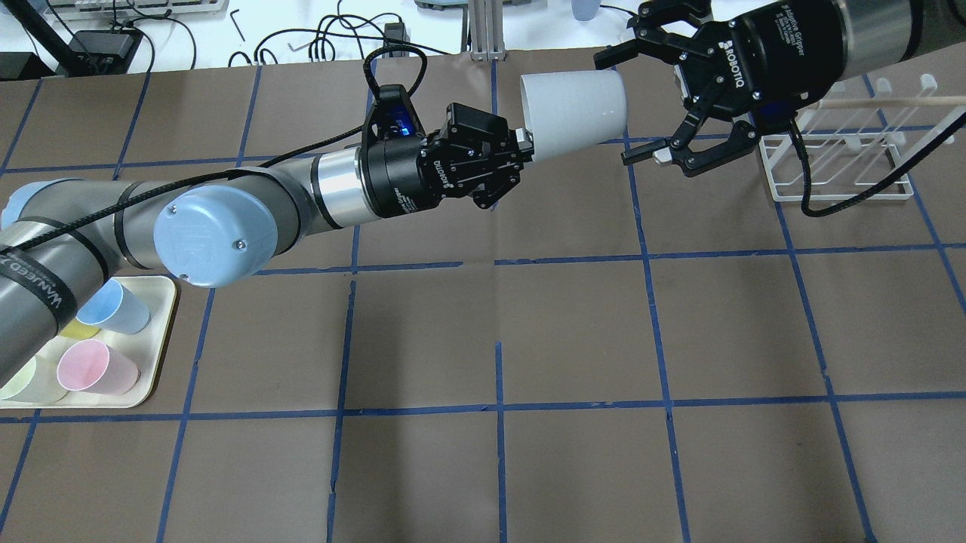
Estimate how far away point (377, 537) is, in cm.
72.1
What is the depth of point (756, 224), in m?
0.887
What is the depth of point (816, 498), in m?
0.717
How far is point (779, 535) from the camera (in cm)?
69.7
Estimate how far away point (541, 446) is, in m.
0.760
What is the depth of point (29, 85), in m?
1.116
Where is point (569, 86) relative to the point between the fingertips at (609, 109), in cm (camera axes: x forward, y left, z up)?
-2.1, 3.8, 1.3
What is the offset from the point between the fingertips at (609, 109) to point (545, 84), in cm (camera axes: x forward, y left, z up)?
-2.1, 5.8, 1.4
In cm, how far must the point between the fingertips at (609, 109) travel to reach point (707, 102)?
8.0
